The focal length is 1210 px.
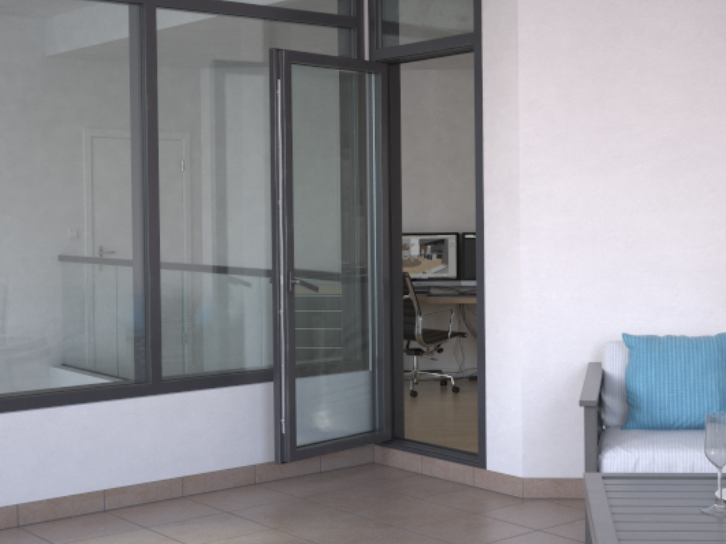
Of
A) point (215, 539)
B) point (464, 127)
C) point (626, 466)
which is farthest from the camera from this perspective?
point (464, 127)

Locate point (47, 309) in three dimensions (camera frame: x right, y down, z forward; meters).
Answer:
(-1.41, 0.17, 5.56)

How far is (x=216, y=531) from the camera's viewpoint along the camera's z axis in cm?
528

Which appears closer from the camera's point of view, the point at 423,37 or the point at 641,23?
the point at 641,23

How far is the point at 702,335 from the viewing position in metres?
5.54

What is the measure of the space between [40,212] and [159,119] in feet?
2.41

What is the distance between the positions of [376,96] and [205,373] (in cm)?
169

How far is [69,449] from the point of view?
558cm

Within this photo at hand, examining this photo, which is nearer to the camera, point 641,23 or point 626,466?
point 626,466

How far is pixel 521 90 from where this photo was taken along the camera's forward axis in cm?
560

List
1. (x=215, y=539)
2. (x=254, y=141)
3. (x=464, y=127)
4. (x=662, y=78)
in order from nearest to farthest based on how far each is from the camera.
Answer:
1. (x=215, y=539)
2. (x=662, y=78)
3. (x=254, y=141)
4. (x=464, y=127)

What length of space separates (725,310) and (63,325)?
3.03 metres

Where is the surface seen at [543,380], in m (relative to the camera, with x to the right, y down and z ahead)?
(0.85, 0.51, 5.66)

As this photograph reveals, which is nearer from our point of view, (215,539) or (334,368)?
(215,539)

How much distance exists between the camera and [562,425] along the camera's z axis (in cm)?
565

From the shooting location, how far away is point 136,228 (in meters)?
5.80

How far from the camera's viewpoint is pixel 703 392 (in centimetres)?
505

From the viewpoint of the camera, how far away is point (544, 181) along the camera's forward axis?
5608 mm

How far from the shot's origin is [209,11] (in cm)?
599

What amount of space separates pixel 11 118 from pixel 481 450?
8.74ft

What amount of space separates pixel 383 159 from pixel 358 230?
15.8 inches

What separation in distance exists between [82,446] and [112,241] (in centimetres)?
94

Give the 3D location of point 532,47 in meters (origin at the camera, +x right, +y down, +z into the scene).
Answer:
(0.79, -1.05, 5.59)
